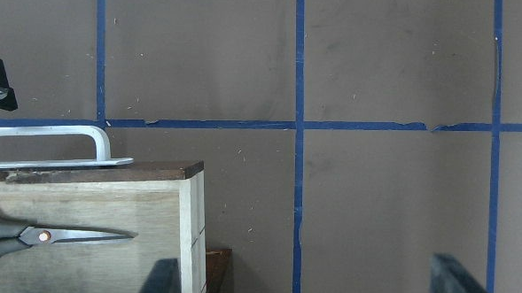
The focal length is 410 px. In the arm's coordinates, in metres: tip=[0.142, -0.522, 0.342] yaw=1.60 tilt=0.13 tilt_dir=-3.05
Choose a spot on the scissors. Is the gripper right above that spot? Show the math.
Scissors: pixel (8, 235)
Spot straight below the gripper: (286, 173)
Gap right in the image ≈ -0.248 m
Gap up in the image ≈ -0.034 m
Image right, in the arm's axes = (cos(yaw), sin(yaw)) = (cos(1.60), sin(1.60)) = (-0.029, 1.000)
Image up, in the arm's axes = (-sin(yaw), cos(yaw)) = (-1.000, -0.029)
Move = gap right · image right + gap up · image up = -0.248 · (-0.029, 1.000) + (-0.034) · (-1.000, -0.029) = (0.041, -0.247) m
Target = tip + move = (0.142, -0.522) + (0.041, -0.247) = (0.183, -0.769) m
Length of the move = √(0.041² + (-0.247)²) = 0.250 m
Lined up (within 0.02 m)? 0.250 ≥ 0.02, so no
